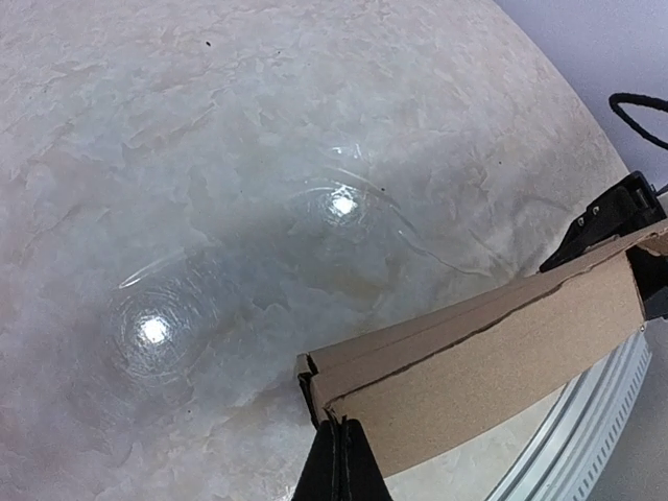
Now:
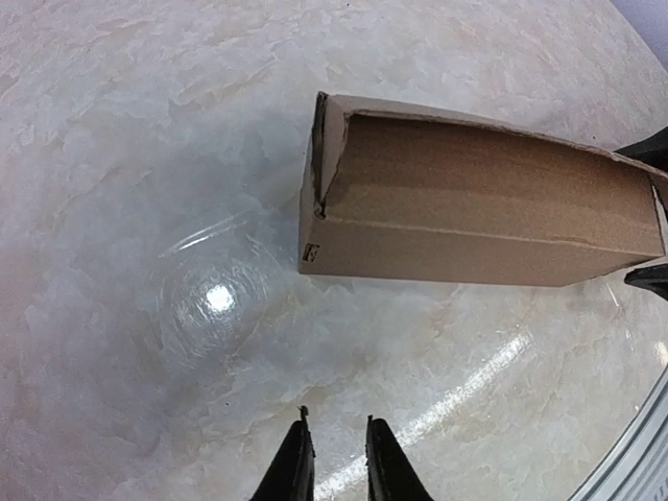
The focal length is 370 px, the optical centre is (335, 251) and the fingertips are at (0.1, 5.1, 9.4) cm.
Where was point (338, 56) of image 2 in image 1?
[270, 102]
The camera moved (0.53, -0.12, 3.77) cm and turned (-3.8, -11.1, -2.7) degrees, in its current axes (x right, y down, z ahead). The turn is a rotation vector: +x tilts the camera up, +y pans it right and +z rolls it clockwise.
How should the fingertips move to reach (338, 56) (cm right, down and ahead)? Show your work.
Same point in image 1: (270, 102)
Lens distortion: too large to triangulate
Estimated depth ≈ 24.1 cm
Right of the camera ≈ 0.3 cm
Down from the camera ≈ -14.0 cm
From the fingertips = (right, down, depth) - fingertips = (0.3, -14.0, 24.1) - (0.1, 5.1, 9.4) = (0.2, -19.1, 14.7) cm
Between the fingers? no
